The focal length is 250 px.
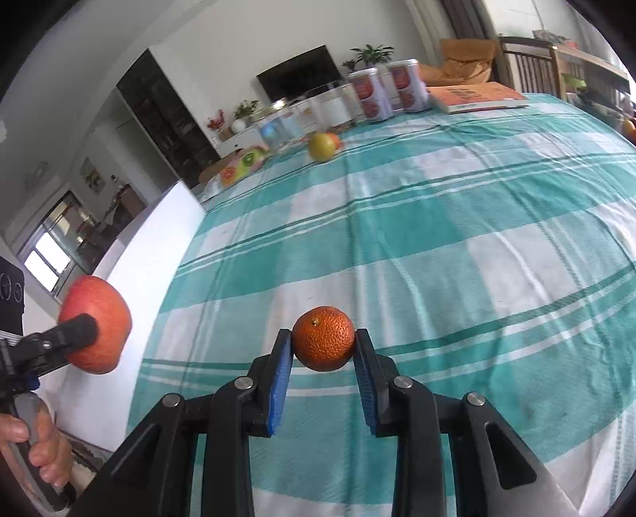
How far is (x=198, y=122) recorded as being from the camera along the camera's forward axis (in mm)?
2365

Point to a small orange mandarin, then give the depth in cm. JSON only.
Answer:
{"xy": [323, 343], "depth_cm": 10.7}

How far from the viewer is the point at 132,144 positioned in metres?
2.826

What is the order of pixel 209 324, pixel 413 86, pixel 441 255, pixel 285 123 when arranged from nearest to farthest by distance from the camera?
pixel 441 255 → pixel 209 324 → pixel 413 86 → pixel 285 123

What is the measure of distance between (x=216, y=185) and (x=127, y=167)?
4.150m

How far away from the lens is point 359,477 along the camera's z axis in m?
0.100

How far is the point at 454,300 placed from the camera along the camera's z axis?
14.8 cm

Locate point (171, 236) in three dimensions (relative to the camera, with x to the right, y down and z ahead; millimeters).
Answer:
(-267, -66, 375)

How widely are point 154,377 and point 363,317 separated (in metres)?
0.254

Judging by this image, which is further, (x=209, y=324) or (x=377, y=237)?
(x=209, y=324)

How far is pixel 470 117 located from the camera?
31.5cm

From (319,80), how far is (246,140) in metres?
1.131

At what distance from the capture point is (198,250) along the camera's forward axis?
37.4 cm

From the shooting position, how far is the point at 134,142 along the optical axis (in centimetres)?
284.3

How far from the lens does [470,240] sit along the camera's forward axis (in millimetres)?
171

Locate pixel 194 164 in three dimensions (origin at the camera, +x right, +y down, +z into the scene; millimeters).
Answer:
(-1772, -1521, 2819)

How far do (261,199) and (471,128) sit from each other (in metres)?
0.375

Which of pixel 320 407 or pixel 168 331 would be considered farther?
pixel 168 331
